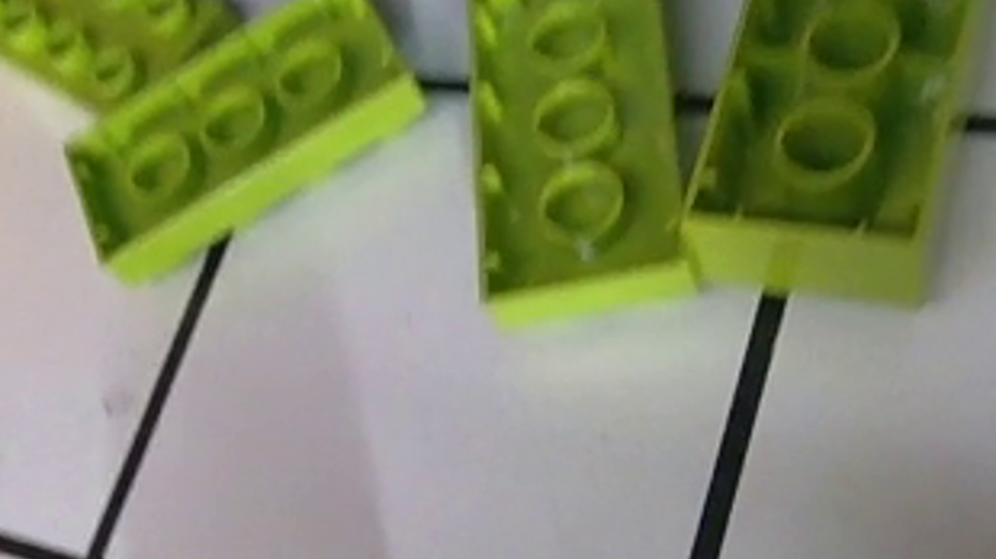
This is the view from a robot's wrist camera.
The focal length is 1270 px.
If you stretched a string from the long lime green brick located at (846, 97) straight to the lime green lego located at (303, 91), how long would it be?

9.7 centimeters

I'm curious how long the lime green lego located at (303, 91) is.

Maybe 6.3 centimeters.

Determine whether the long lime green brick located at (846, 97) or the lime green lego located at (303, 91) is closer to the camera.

I'd say the long lime green brick.

